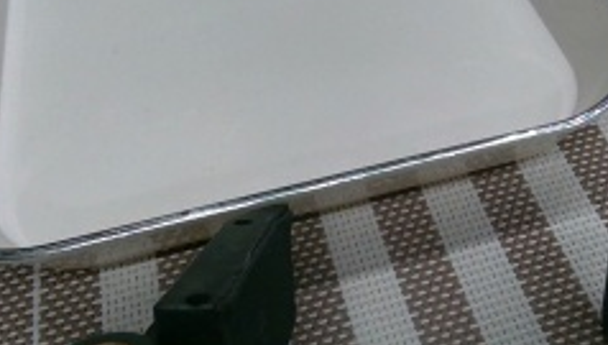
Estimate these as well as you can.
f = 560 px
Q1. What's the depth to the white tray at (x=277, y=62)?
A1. about 14.6 centimetres

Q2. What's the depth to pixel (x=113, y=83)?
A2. about 14.8 centimetres

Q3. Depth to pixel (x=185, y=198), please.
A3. about 12.5 centimetres

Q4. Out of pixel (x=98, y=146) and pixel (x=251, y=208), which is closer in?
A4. pixel (x=251, y=208)

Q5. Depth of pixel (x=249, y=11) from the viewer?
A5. about 15.9 centimetres

